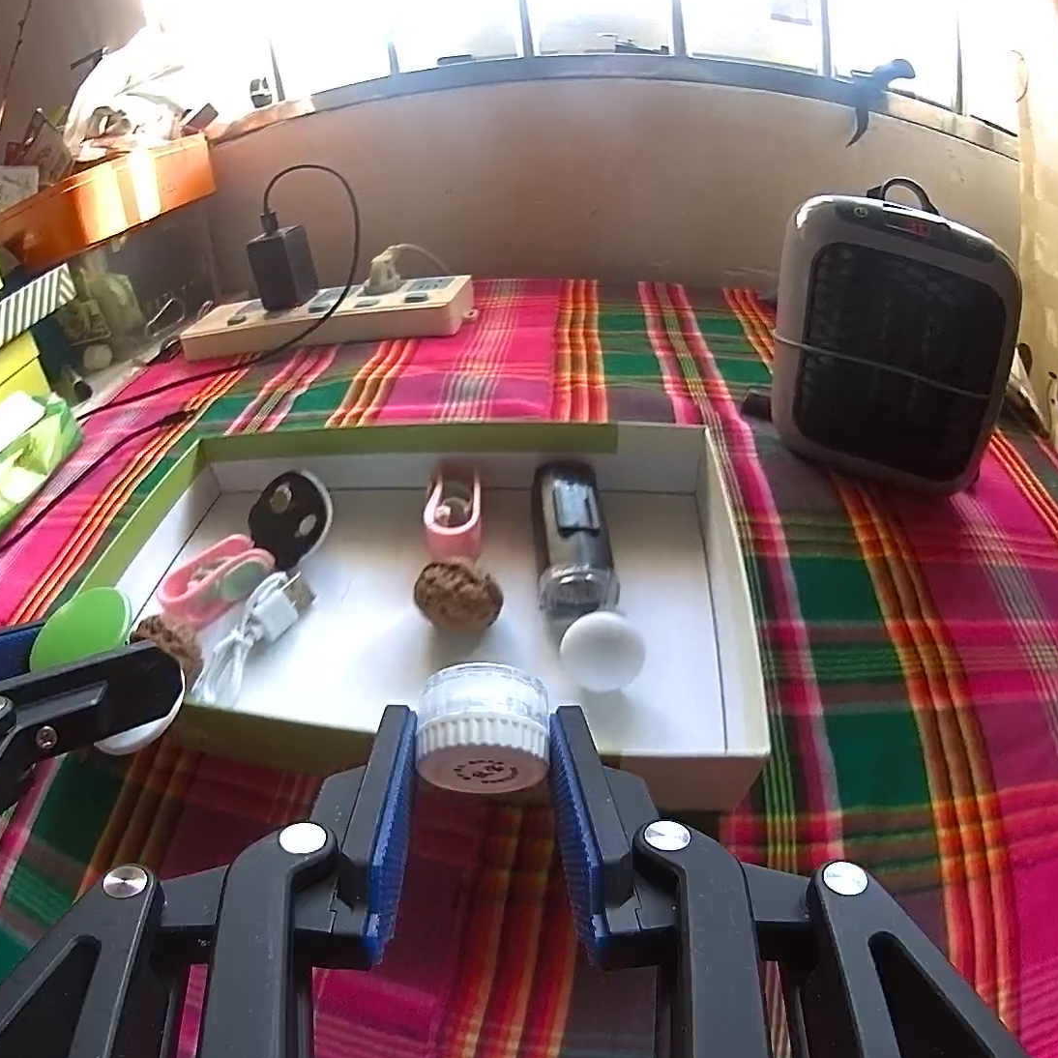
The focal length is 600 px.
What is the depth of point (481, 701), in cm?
11.1
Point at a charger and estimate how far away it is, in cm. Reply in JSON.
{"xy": [281, 266], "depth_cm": 41.5}
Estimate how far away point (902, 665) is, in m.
0.173
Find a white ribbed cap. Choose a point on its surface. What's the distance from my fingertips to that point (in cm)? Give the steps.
Where the fingertips would meet: at (482, 737), depth ≈ 12.9 cm
White ribbed cap: at (484, 737), depth ≈ 10.5 cm
Forward = object depth − fingertip depth = 10.5 − 12.9 = -2.4 cm
Right of the fingertips ≈ 0.0 cm
Down from the fingertips ≈ -0.7 cm
Total distance = √(forward² + right² + down²) = √((-2.4)² + 0.0² + (-0.7)²) = 2.5 cm
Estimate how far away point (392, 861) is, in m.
0.082
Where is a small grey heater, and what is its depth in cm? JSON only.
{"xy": [896, 341], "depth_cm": 19.3}
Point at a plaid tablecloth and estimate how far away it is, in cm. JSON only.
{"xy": [964, 700], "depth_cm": 15.7}
